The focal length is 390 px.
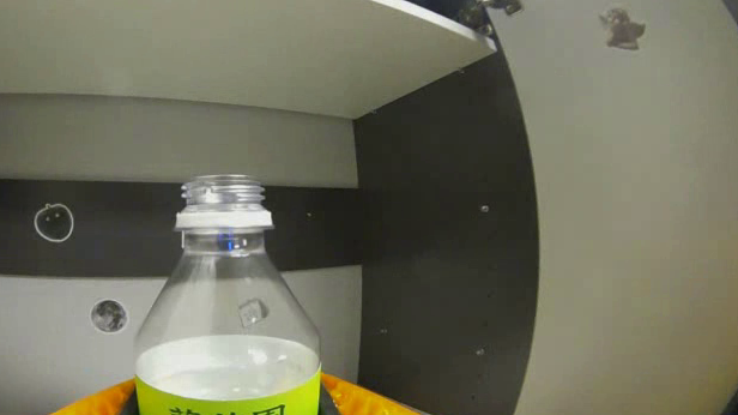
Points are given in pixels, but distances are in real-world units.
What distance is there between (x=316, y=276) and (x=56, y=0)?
0.437m

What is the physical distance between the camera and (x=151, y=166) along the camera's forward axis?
14.20 inches

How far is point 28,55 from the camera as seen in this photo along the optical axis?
21.2 cm

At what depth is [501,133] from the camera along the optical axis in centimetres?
35.2

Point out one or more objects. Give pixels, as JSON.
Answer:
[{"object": "clear bottle", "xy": [229, 409]}]

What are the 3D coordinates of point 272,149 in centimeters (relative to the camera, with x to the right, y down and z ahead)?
(-11.6, -8.1, 45.5)

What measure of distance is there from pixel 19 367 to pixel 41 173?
0.821ft

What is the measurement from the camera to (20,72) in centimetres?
23.3

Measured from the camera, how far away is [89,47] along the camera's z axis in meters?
0.235

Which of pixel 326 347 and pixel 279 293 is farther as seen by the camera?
pixel 326 347

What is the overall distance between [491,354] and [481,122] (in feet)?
0.829

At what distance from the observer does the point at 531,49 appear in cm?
30.5

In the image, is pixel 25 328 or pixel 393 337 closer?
pixel 25 328

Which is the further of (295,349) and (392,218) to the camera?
(392,218)

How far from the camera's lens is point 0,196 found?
0.820ft

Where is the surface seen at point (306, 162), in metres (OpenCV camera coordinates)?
(-0.079, -0.065, 0.483)

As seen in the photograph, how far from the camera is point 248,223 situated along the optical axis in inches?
4.21

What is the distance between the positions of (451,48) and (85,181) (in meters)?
0.405
